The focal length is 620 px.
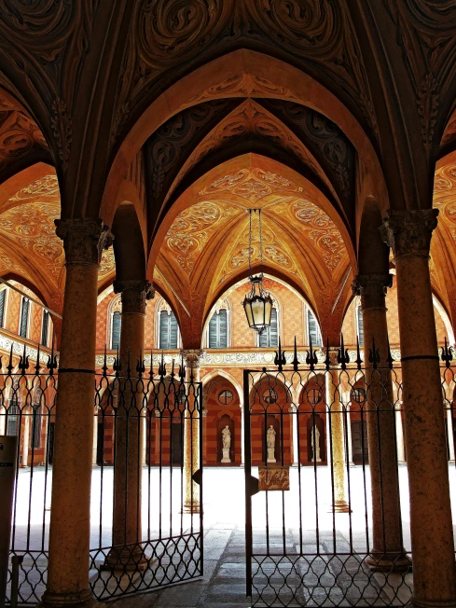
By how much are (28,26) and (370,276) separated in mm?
5093

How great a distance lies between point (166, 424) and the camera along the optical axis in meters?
26.7

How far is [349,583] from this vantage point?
6588 millimetres

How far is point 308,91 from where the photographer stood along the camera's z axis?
22.4 ft

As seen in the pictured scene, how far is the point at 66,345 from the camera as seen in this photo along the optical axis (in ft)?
19.3

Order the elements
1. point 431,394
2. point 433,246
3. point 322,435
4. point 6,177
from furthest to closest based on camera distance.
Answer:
point 322,435 → point 433,246 → point 6,177 → point 431,394

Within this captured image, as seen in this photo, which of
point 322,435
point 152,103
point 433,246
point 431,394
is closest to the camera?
point 431,394

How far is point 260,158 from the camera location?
9.12 meters

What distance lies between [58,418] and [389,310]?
24.8m

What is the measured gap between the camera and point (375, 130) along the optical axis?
6.34m

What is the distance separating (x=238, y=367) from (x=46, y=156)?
20705mm

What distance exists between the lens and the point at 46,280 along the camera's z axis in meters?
13.5

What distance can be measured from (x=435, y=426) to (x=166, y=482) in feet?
52.4

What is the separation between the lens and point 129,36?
619 centimetres

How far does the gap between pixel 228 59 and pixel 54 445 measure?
14.5 ft

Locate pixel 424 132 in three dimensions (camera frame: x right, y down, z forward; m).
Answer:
(1.96, -1.71, 6.11)

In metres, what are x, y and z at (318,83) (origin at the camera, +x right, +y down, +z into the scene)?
(0.97, -2.36, 6.57)

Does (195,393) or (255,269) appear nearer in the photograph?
(195,393)

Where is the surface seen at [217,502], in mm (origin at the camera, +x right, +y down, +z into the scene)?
(-245, 4769, 14919)

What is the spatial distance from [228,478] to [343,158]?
53.7 feet

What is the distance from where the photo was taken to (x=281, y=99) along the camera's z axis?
7818 mm

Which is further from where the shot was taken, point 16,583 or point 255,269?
point 255,269

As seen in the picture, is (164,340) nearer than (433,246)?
No
